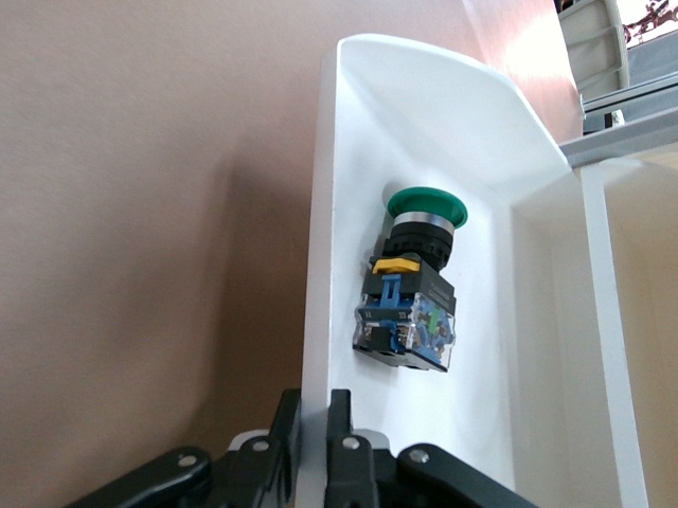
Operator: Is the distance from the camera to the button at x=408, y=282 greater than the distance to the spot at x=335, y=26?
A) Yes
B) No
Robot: B
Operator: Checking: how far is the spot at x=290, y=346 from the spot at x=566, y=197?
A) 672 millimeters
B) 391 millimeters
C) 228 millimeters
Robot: C
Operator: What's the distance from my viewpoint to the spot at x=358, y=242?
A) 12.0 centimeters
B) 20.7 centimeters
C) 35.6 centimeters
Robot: B
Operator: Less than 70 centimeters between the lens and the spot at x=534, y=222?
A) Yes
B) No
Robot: A
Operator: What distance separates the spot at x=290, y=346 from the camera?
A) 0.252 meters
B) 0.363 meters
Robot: A
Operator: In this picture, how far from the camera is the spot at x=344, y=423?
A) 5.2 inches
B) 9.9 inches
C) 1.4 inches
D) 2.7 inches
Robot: A
